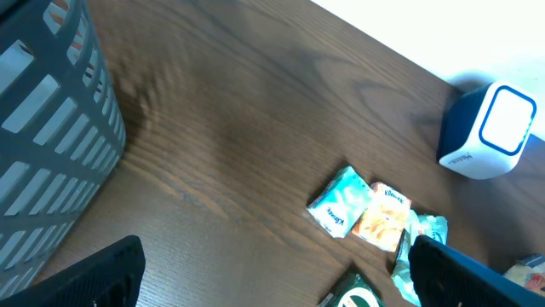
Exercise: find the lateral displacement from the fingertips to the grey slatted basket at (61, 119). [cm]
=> 12.0 centimetres left
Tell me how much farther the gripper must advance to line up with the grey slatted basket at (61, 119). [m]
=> Approximately 0.077 metres
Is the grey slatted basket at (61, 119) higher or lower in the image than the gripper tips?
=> Higher
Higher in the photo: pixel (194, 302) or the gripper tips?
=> The gripper tips
